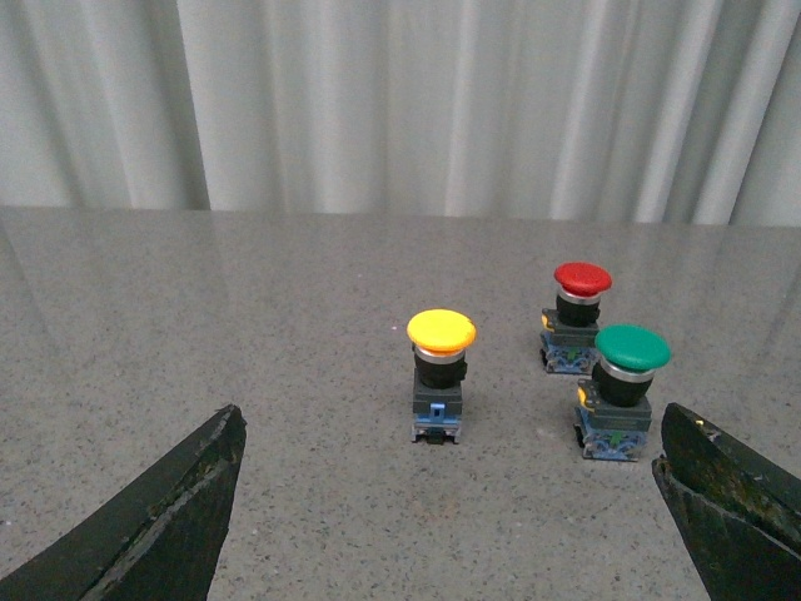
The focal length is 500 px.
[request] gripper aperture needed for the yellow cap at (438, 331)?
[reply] 3.9 cm
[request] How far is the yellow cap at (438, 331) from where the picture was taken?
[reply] 28.1 cm
